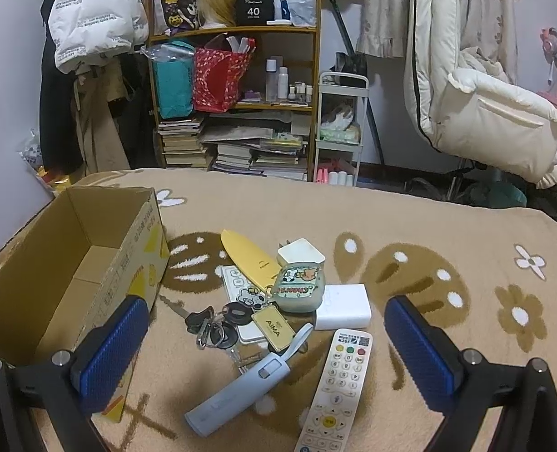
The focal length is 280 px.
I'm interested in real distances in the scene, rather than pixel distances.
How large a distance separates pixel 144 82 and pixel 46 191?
753mm

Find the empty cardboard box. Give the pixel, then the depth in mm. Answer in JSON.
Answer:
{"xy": [63, 273], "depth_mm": 304}

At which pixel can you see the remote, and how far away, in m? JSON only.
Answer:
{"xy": [336, 396], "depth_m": 0.227}

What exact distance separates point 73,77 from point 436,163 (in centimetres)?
183.4

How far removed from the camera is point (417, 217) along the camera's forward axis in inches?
18.74

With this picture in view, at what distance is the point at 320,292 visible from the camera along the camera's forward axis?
0.959 feet

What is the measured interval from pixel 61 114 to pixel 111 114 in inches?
9.16

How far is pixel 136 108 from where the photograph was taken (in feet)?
3.641

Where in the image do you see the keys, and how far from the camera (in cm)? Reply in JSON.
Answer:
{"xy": [218, 321], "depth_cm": 30.1}

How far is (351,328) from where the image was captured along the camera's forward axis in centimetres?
29.9

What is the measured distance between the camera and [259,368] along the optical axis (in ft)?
0.798

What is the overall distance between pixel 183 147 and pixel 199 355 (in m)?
1.065

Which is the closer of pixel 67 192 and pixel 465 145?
pixel 67 192

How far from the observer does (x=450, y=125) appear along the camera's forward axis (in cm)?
62.5

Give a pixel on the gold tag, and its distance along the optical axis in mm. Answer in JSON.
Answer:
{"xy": [273, 326], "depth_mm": 290}

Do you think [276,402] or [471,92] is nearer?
[276,402]

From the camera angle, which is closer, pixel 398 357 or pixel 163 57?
pixel 398 357

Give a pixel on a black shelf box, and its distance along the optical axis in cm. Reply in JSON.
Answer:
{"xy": [252, 6], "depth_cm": 82.4}

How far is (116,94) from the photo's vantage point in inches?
38.34

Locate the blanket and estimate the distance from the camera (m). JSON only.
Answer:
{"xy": [471, 259], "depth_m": 0.382}

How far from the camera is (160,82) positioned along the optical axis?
944 mm

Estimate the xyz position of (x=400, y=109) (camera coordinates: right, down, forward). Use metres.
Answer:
(0.618, -0.579, 1.231)

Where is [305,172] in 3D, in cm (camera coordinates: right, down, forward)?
(12.2, -23.9, 124.3)
